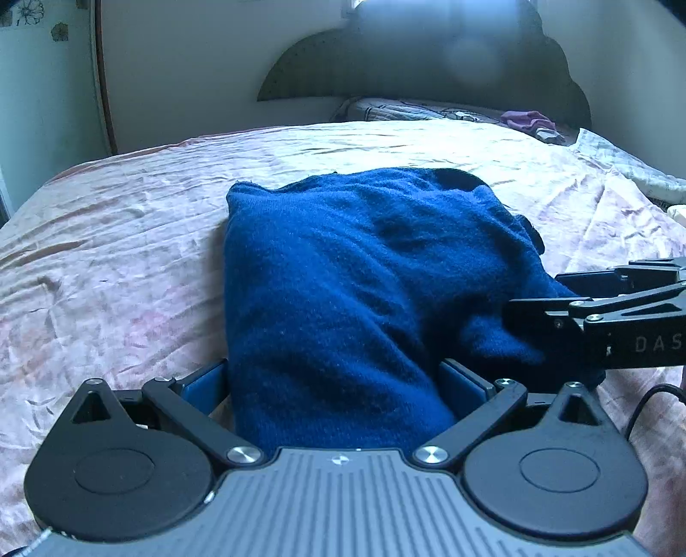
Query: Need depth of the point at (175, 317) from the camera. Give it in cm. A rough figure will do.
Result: I'd say 18 cm.
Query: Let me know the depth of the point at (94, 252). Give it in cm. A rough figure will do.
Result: Looks like 24 cm.
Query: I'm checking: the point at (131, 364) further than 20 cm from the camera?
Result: No.
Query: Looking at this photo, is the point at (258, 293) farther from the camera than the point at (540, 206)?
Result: No.
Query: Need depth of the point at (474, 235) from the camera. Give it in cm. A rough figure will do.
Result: Looks like 17 cm.
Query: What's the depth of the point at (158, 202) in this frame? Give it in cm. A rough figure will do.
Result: Looks like 32 cm.
